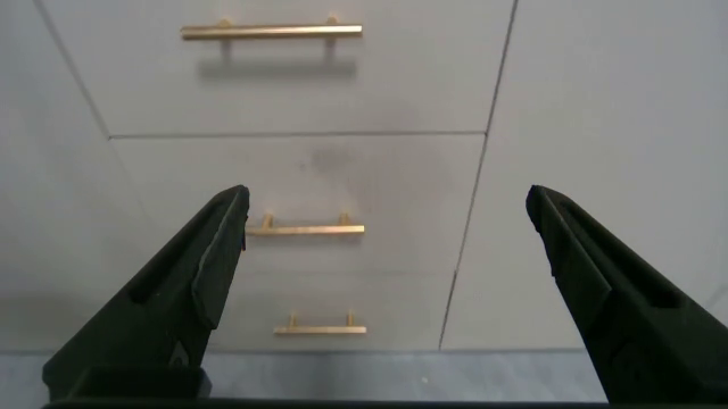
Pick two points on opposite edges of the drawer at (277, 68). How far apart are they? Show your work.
Physical size ≈ 38.1 cm
Opposite edges: (75, 68), (497, 68)
Apparent size = 497 - 75 = 422 px
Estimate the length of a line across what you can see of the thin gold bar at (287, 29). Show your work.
Physical size ≈ 14.0 cm
Opposite edges: (181, 31), (362, 29)
Apparent size = sqrt((362 - 181)^2 + (31 - 29)^2) = 181 px
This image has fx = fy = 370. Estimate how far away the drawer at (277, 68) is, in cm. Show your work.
Distance from the camera = focal length * physical size / apparent size = 370 * 38.1 / 422 = 33.4 cm
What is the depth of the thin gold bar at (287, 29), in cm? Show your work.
Distance from the camera = focal length * physical size / apparent size = 370 * 14.0 / 181 = 28.6 cm
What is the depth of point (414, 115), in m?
0.371
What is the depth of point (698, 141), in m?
0.400
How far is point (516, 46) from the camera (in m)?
0.328
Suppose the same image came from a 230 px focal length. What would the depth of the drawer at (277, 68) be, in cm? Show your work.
Distance from the camera = focal length * physical size / apparent size = 230 * 38.1 / 422 = 20.8 cm
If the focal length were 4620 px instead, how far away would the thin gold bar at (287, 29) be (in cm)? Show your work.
Distance from the camera = focal length * physical size / apparent size = 4620 * 14.0 / 181 = 357.3 cm
